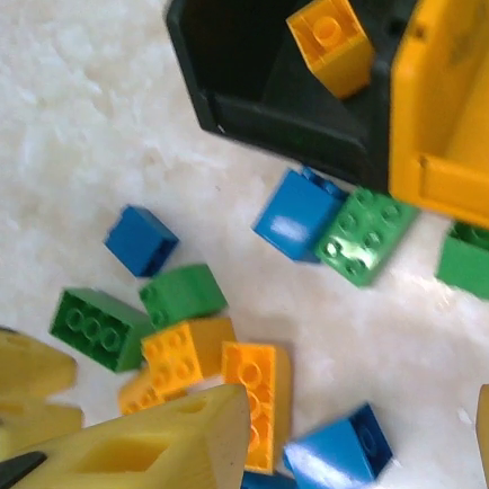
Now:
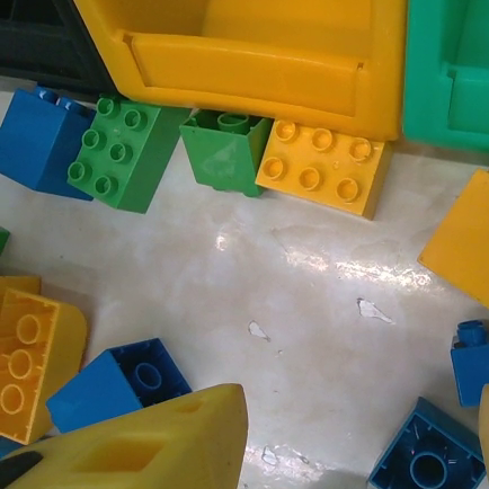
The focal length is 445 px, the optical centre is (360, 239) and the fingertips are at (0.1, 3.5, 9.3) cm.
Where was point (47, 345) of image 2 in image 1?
[271, 389]
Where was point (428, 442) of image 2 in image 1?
out of view
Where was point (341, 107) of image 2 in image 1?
out of view
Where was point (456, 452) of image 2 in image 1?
out of view
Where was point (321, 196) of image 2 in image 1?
out of view
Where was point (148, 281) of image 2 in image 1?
[365, 348]
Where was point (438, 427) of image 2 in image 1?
out of view
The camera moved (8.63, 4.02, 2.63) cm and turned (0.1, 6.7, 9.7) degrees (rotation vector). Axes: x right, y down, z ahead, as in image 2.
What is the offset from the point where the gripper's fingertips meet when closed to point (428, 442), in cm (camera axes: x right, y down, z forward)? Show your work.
Same point in image 1: out of view, so can't triangulate
Depth ≈ 15.9 cm
Right of the camera = (x - centre x) * depth / focal length = (428 - 360) * 15.9 / 445 = 2.4 cm
Down from the camera = (y - centre y) * depth / focal length = (442 - 239) * 15.9 / 445 = 7.3 cm
From the fingertips = (right, down, depth) - fingertips = (2.4, 7.3, 15.9) - (0.1, 3.5, 9.3) = (2.3, 3.8, 6.6) cm
Between the fingers? no
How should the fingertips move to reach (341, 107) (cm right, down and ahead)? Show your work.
Same point in image 1: out of view, so can't triangulate
Depth ≈ 15.8 cm
Right of the camera = (x - centre x) * depth / focal length = (341 - 360) * 15.8 / 445 = -0.7 cm
Down from the camera = (y - centre y) * depth / focal length = (107 - 239) * 15.8 / 445 = -4.7 cm
From the fingertips = (right, down, depth) - fingertips = (-0.7, -4.7, 15.8) - (0.1, 3.5, 9.3) = (-0.8, -8.2, 6.5) cm
Between the fingers? no
